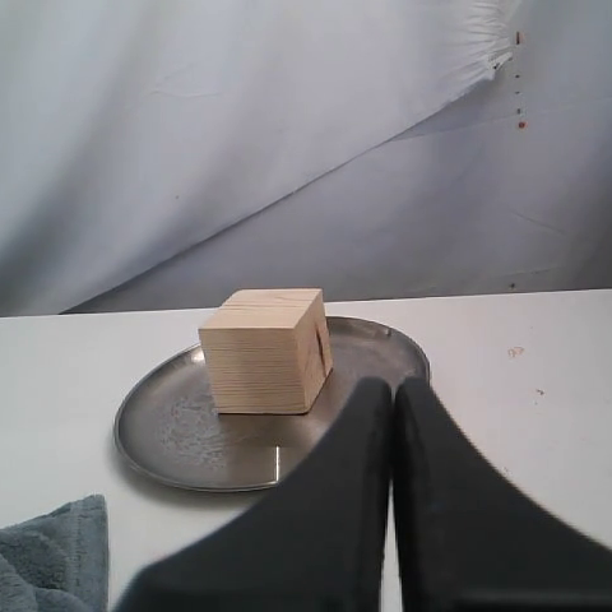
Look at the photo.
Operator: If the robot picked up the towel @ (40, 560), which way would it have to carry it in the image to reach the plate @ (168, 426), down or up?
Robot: up
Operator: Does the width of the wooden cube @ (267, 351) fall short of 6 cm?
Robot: Nope.
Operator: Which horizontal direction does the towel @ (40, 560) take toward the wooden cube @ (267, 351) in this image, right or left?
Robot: right
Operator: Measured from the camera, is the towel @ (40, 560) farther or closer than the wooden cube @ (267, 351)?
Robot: closer
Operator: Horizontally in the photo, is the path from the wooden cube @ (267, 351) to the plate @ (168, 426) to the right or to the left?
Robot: left
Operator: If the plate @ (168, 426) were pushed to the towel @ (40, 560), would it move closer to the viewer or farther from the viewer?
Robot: closer
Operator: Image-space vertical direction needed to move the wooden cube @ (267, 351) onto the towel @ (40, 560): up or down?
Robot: down
